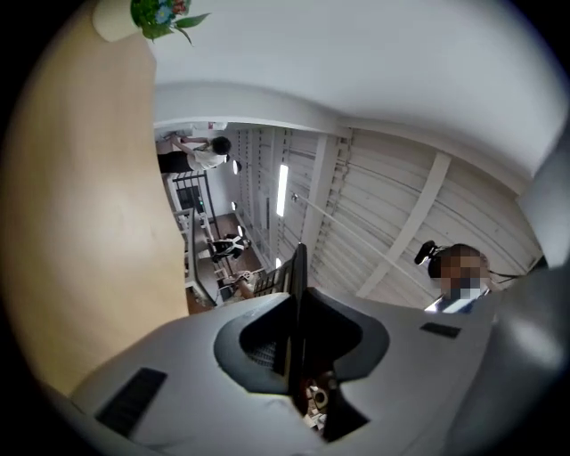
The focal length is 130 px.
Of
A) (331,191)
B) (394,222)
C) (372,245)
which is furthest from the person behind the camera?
(331,191)

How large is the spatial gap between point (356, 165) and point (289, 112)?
4.399 feet

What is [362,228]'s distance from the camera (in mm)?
2190

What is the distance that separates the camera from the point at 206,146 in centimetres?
153.9

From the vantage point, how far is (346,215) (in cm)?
239.5

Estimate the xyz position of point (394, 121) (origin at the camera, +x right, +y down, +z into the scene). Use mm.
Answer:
(1029, -1051, 980)

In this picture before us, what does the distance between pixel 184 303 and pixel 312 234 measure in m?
2.778

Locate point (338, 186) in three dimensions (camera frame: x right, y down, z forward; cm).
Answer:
(81.9, -68.9, 237.5)

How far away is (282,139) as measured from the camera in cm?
332.4

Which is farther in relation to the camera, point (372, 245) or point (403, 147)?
point (372, 245)

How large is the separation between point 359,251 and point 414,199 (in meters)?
1.313

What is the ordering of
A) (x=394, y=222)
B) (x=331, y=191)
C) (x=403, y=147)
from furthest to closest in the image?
(x=331, y=191)
(x=394, y=222)
(x=403, y=147)

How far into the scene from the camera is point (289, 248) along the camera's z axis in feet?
13.639

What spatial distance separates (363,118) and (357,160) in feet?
2.446

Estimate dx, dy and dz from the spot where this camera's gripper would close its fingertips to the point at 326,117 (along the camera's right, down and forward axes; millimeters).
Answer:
(383, -1372, 1270)

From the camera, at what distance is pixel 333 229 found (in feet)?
9.083

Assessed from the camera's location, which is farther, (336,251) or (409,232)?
(336,251)

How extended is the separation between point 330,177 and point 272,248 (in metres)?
3.094

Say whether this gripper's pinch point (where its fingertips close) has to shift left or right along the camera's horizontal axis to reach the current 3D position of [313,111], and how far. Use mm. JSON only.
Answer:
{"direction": "right", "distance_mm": 200}

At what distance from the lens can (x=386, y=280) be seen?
1910mm

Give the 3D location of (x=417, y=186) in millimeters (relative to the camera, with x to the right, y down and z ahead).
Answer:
(1549, -470, 1315)

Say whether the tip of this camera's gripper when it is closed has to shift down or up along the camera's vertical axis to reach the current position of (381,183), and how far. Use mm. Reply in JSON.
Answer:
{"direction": "up", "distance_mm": 634}

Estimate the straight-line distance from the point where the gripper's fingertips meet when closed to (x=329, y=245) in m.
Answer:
3.014

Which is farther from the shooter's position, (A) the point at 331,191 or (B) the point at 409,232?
(A) the point at 331,191

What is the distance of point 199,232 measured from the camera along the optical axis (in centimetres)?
136.3

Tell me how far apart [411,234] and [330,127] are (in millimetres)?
1683

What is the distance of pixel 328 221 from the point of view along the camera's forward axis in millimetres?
2837
